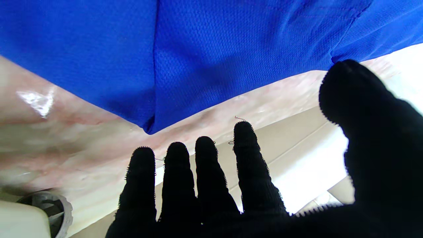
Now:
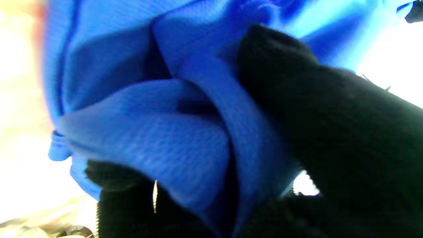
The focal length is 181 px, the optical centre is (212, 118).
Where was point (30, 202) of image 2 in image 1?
out of view
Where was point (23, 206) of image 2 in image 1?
out of view
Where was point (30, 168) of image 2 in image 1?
out of view
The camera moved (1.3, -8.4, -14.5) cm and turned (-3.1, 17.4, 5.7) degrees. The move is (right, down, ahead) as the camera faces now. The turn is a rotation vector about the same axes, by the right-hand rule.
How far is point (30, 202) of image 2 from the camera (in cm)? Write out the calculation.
In image 1: out of view, so can't triangulate
Estimated depth ≈ 13.8 cm
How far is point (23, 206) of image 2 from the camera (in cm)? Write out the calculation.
In image 1: out of view, so can't triangulate
Estimated depth ≈ 13.7 cm
